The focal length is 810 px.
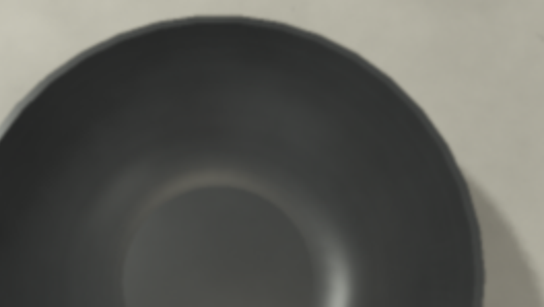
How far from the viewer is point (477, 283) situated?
0.835ft

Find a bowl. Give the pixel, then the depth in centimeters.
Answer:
(217, 262), 29.9 centimeters

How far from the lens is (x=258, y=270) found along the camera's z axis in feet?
0.980

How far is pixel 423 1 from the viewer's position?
1.132 ft

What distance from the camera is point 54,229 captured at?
289 mm
